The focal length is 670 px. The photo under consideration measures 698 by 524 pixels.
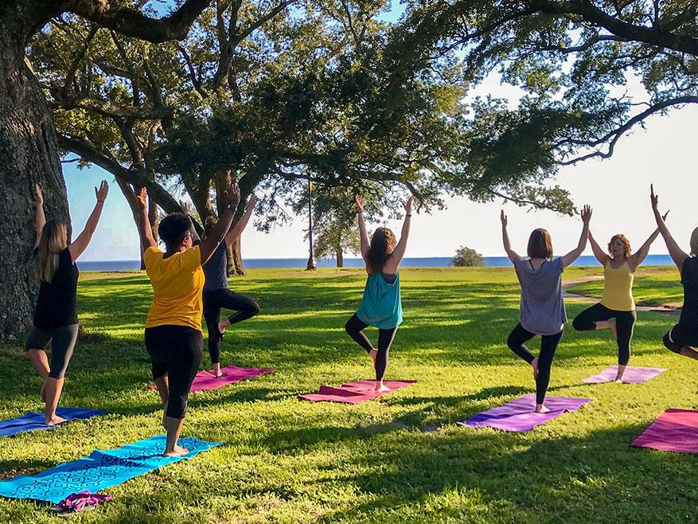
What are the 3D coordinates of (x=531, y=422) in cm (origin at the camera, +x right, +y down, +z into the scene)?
(181, 159, 651)

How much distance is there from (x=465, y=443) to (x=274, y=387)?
3403 mm

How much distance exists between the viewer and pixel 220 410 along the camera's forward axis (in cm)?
728

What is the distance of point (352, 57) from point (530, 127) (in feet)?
18.8

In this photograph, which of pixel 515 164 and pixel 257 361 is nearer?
pixel 257 361

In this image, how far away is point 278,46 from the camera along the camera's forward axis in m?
26.3

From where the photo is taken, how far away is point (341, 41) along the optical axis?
25.9 m

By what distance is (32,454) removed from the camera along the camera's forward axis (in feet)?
19.0

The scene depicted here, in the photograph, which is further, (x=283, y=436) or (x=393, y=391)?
(x=393, y=391)

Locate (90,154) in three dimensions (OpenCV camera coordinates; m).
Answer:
(-9.72, -4.05, 25.58)

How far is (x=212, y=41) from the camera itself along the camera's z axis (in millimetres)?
27255

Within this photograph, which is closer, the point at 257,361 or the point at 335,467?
the point at 335,467

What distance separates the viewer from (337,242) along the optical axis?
52993 millimetres

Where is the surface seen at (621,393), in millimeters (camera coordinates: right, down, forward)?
(3324, 1594, 7947)

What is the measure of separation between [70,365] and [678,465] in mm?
8008

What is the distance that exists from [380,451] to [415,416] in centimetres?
129

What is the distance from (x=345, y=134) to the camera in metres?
20.4

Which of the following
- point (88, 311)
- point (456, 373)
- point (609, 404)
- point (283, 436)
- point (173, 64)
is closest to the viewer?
point (283, 436)

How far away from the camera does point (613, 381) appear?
8.71m

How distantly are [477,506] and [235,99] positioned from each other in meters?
19.2

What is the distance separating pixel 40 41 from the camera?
889 inches

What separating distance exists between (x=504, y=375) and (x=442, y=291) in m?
17.3

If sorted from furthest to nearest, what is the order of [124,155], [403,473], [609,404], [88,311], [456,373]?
[124,155] → [88,311] → [456,373] → [609,404] → [403,473]
